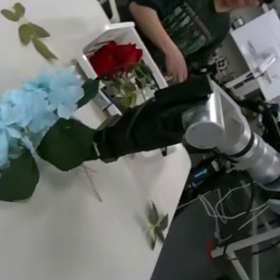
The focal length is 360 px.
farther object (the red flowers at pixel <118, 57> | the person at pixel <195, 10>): The person.
